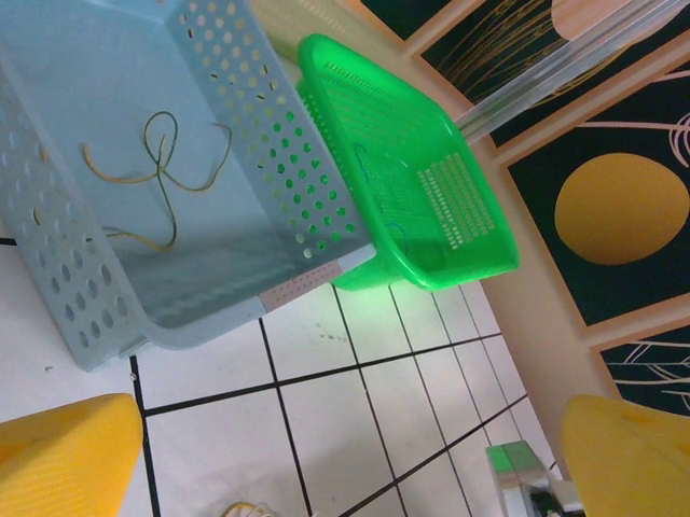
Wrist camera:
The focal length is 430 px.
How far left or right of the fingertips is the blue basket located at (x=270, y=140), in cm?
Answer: Probably 6.5 cm to the left.
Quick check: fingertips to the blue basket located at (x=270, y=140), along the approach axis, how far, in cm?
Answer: Roughly 29.8 cm ahead of the tips.
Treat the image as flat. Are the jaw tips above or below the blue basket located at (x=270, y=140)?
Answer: The jaw tips appear below the blue basket located at (x=270, y=140) in the image.
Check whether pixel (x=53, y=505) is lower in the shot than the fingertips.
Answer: Yes.
